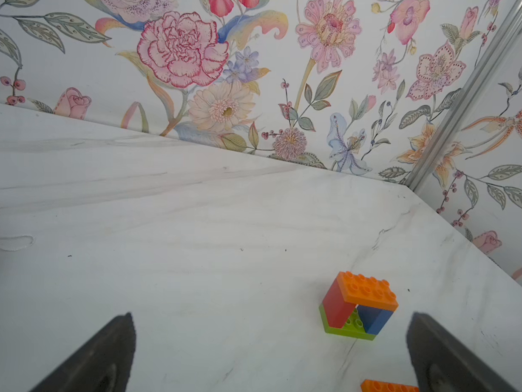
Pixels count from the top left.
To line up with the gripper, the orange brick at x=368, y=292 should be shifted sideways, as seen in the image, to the left.
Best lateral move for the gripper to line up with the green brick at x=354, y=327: right.
